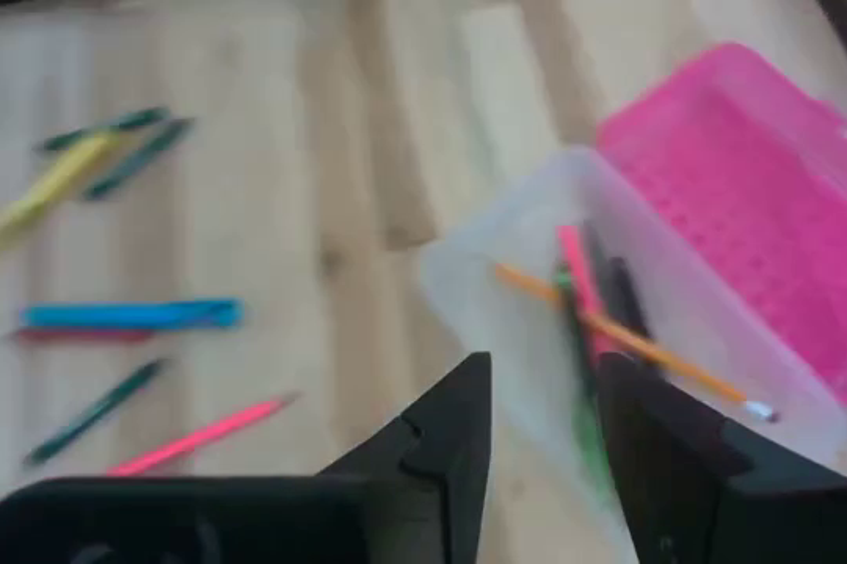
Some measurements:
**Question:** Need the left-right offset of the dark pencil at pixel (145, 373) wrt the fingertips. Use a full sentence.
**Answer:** For the fingers to line up with the dark pencil at pixel (145, 373), the hand should shift 0.225 metres to the left.

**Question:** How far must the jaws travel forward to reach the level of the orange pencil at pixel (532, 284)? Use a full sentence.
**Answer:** Projected onto the approach axis, the distance from the fingertips to the orange pencil at pixel (532, 284) comes to 0.200 metres.

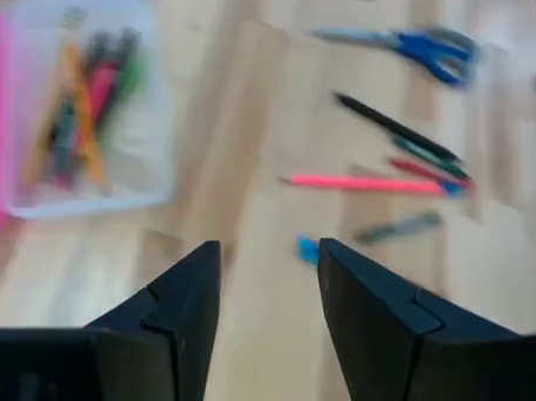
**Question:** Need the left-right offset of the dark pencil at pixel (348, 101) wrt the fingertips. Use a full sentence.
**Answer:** For the fingers to line up with the dark pencil at pixel (348, 101), the hand should shift 0.106 metres to the right.

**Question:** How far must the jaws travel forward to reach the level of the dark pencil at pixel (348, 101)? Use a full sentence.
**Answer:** Projected onto the approach axis, the distance from the fingertips to the dark pencil at pixel (348, 101) comes to 0.313 metres.

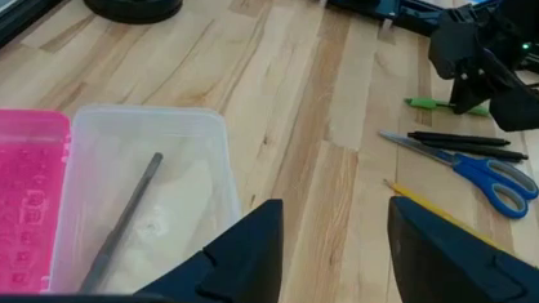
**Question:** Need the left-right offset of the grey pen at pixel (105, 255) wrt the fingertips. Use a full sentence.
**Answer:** For the fingers to line up with the grey pen at pixel (105, 255), the hand should shift 0.162 metres to the left.

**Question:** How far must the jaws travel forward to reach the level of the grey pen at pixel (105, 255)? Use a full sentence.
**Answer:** Projected onto the approach axis, the distance from the fingertips to the grey pen at pixel (105, 255) comes to 0.177 metres.

